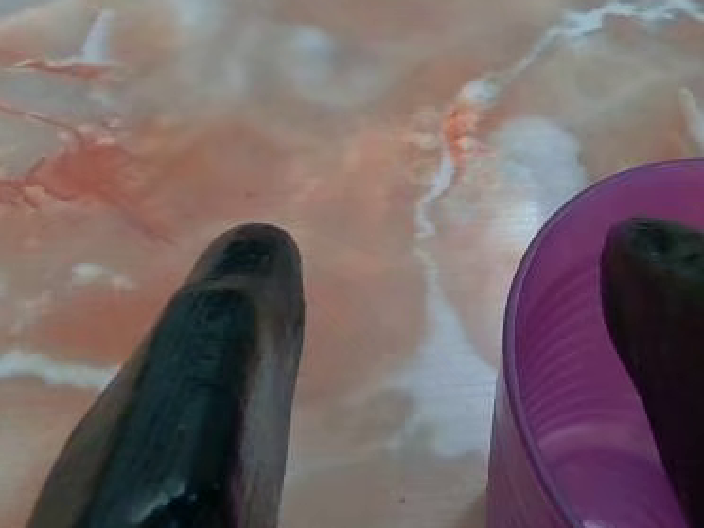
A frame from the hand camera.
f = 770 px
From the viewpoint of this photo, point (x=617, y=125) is 23.8cm away.
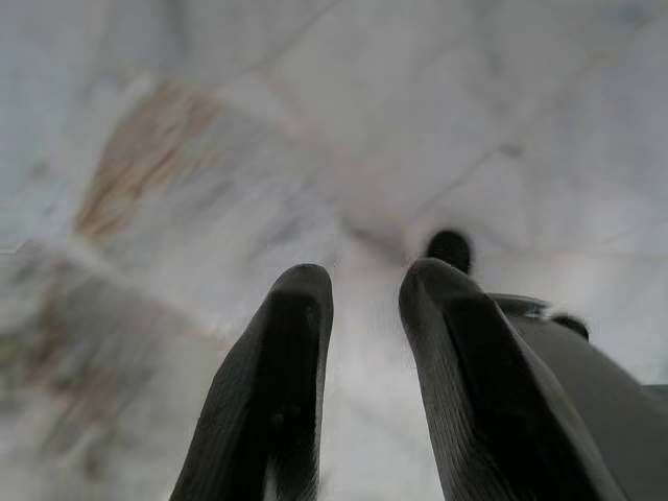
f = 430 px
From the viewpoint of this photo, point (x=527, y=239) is 63.8cm away.
